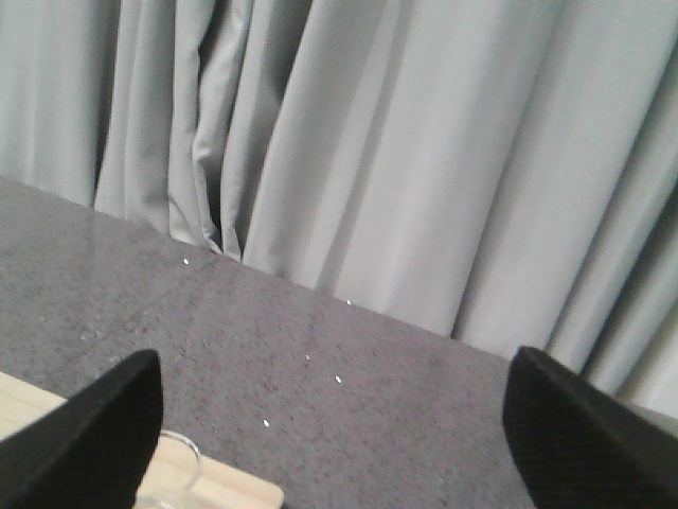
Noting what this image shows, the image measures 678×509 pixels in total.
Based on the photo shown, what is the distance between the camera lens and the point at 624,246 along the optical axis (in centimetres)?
56.2

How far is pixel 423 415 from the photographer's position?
500 millimetres

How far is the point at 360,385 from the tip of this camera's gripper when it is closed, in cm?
41.5

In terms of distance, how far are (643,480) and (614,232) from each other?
0.556m

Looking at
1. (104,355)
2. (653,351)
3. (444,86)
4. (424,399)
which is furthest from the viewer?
(653,351)

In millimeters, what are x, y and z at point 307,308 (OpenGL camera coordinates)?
(-43, -79, -629)

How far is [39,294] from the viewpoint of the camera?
518 millimetres

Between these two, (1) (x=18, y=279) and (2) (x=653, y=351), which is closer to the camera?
(1) (x=18, y=279)

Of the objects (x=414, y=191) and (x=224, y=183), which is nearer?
(x=414, y=191)

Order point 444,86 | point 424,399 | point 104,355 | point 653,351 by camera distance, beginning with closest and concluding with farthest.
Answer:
point 104,355 → point 424,399 → point 444,86 → point 653,351

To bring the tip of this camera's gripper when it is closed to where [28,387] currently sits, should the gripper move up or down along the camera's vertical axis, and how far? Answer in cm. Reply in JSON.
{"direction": "down", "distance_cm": 7.4}

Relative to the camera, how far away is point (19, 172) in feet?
2.433

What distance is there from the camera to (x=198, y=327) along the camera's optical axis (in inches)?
21.10

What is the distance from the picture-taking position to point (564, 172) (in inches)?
22.13

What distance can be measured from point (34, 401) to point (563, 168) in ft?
1.742

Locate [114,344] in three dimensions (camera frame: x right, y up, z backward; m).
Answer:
(-0.209, -0.093, -0.479)

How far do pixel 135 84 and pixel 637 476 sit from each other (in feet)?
2.196

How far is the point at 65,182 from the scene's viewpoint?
72.1 cm

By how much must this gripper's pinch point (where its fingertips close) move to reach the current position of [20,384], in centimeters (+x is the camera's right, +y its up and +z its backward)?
(-23.6, -7.1, -26.5)

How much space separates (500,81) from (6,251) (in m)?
0.562

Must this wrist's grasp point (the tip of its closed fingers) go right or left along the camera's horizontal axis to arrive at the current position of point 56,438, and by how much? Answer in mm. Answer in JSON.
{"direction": "left", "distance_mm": 43}

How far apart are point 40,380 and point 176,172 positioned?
323 mm

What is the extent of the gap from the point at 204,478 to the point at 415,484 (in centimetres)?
17.0

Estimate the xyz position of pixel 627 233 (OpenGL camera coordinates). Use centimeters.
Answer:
(30.4, 1.0, -55.8)

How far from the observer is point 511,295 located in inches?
24.58

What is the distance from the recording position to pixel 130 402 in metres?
0.097

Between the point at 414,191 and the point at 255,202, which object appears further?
the point at 255,202
